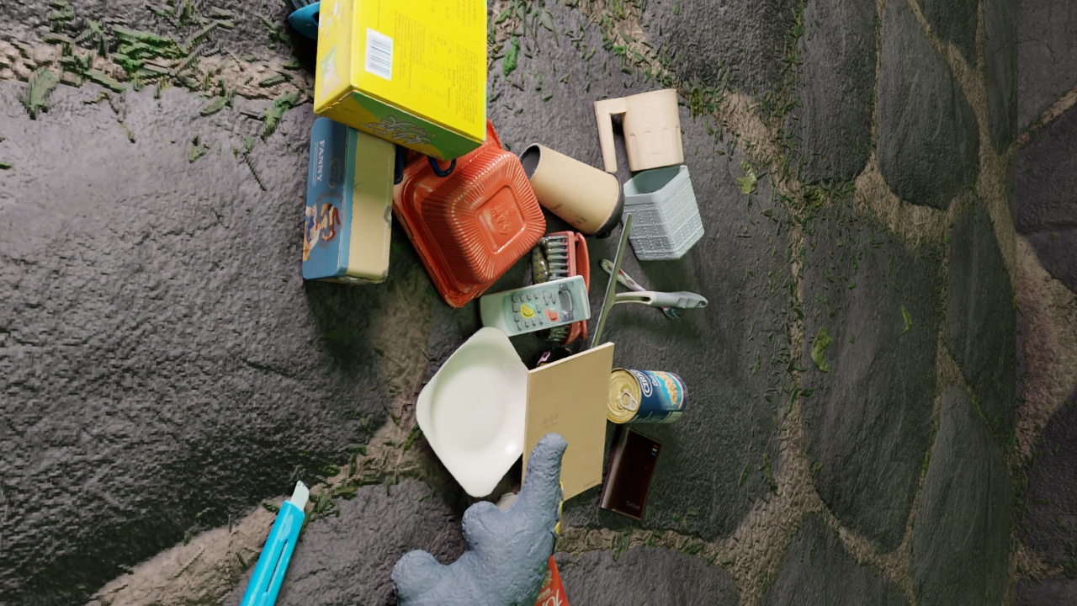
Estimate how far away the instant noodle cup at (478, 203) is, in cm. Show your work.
Edges: (414, 159), (487, 291)
Actual size across the view: about 17.2 cm
Size in pixels = sqrt((487 - 414)^2 + (291 - 159)^2) = 151 px
Focal length: about 770 px
Depth = focal length * actual size / size in pixels = 770 * 17.2 / 151 = 87.7 cm
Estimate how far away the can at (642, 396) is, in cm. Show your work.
Edges: (608, 396), (687, 396)
Actual size across the view: about 11.1 cm
Size in pixels = 687 - 608 = 79 px
Depth = focal length * actual size / size in pixels = 770 * 11.1 / 79 = 108.2 cm
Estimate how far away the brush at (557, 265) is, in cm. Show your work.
Edges: (562, 231), (562, 345)
Actual size across the view: about 14.8 cm
Size in pixels = 345 - 231 = 114 px
Depth = focal length * actual size / size in pixels = 770 * 14.8 / 114 = 100.0 cm
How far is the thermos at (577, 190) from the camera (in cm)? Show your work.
Edges: (520, 160), (622, 204)
Actual size across the view: about 14.4 cm
Size in pixels = sqrt((622 - 520)^2 + (204 - 160)^2) = 111 px
Depth = focal length * actual size / size in pixels = 770 * 14.4 / 111 = 99.9 cm
